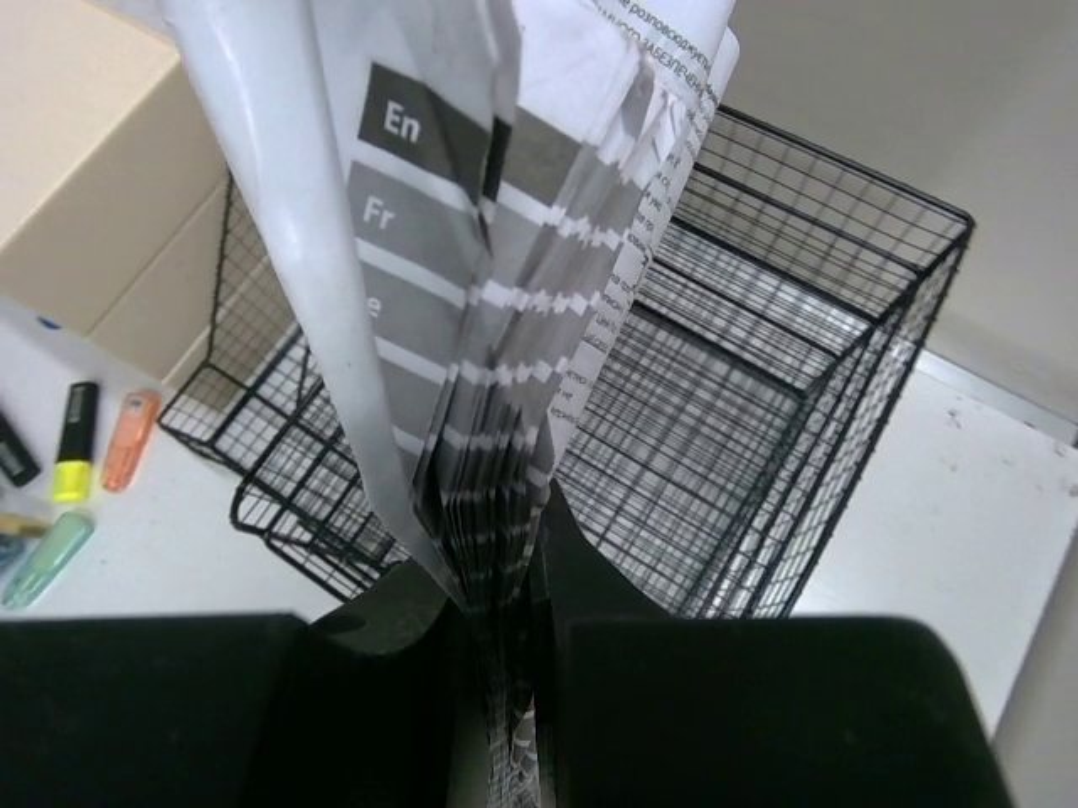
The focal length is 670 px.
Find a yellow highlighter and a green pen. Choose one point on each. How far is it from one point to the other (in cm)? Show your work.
Yellow highlighter: pixel (73, 472), depth ≈ 54.3 cm
Green pen: pixel (73, 529), depth ≈ 53.1 cm
Gap across the image ≈ 4.6 cm
Depth gap = 54.3 − 53.1 = 1.2 cm
Total distance = √(gap across the image² + depth gap²) = √(4.6² + 1.2²) = 4.8 cm
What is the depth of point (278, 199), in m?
0.07
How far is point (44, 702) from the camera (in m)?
0.03
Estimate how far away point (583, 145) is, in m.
0.07
